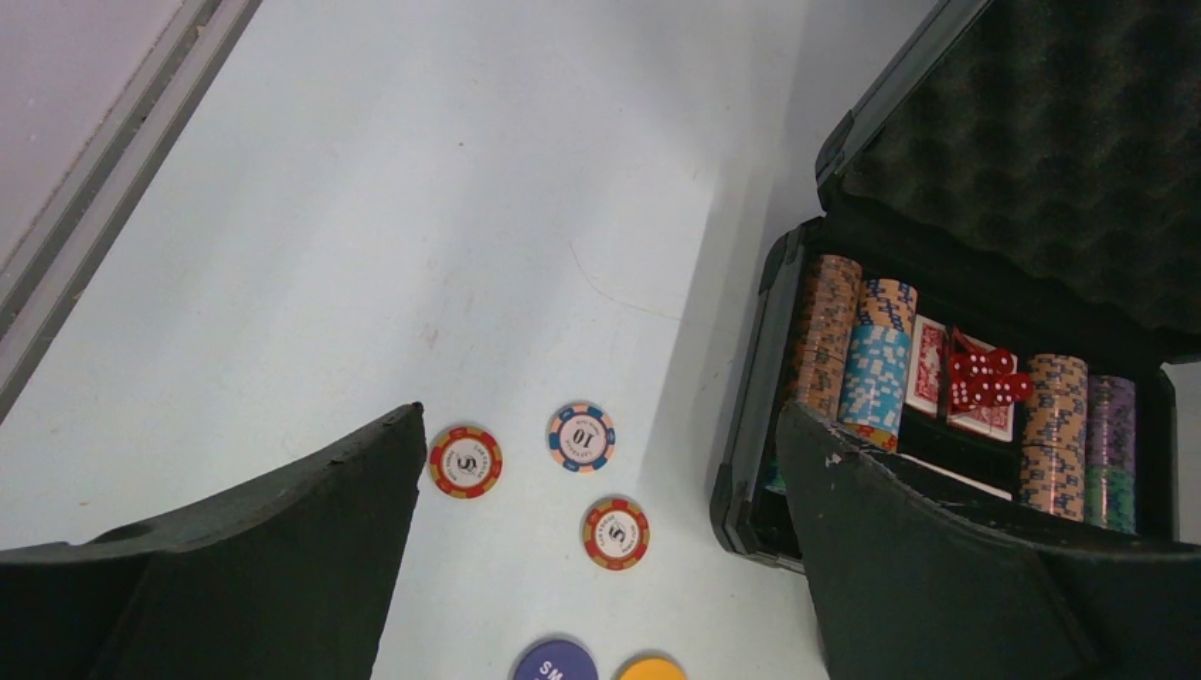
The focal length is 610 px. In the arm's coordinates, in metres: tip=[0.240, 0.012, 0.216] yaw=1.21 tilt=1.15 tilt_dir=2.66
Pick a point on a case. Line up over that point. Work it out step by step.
Case: pixel (1007, 169)
Going straight down, the gripper lands at: (507, 467)
Gap right in the image ~ 0.276 m
Gap up in the image ~ 0.170 m
Image right, in the arm's axes = (cos(yaw), sin(yaw)) = (cos(1.21), sin(1.21)) = (0.353, 0.936)
Image up, in the arm's axes = (-sin(yaw), cos(yaw)) = (-0.936, 0.353)
Move = gap right * image right + gap up * image up = 0.276 * (0.353, 0.936) + 0.170 * (-0.936, 0.353) = (-0.062, 0.318) m
Goal = tip + move = (0.240, 0.012) + (-0.062, 0.318) = (0.178, 0.330) m
Distance to move = sqrt((-0.062)**2 + 0.318**2) = 0.324 m
Lined up already (within 0.02 m)? 0.324 >= 0.02, so no
